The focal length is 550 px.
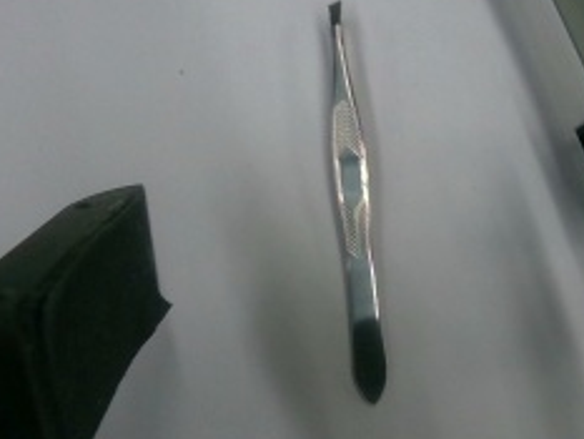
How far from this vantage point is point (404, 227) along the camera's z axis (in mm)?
122

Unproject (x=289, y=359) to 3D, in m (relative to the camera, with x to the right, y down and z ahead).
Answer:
(0.000, 0.031, 0.119)

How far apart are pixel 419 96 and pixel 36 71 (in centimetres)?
9.1

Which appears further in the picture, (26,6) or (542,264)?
(26,6)

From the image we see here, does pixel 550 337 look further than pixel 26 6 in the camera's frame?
No

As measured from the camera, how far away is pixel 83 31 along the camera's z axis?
0.445 ft

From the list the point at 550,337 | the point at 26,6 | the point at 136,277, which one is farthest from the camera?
the point at 26,6

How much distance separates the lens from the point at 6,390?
66 millimetres

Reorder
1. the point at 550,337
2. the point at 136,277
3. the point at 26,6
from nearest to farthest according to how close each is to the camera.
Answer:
the point at 136,277 → the point at 550,337 → the point at 26,6

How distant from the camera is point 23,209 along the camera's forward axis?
13.0 centimetres

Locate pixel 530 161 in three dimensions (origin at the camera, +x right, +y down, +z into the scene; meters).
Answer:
(0.055, -0.013, 0.120)

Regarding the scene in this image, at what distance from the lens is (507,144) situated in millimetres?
121

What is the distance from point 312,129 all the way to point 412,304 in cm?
4.6

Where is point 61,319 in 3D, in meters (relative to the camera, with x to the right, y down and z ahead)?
(-0.028, 0.012, 0.069)

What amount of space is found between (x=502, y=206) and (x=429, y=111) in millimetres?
28

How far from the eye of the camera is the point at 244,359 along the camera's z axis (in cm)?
12.0

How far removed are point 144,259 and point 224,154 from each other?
0.041 meters

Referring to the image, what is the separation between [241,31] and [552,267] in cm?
9.1

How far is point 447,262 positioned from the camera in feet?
0.393

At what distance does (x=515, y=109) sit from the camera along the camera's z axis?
0.122 meters

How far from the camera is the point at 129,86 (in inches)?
5.22

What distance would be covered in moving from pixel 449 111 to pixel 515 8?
0.031 metres

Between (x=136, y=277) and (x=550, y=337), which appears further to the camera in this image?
(x=550, y=337)
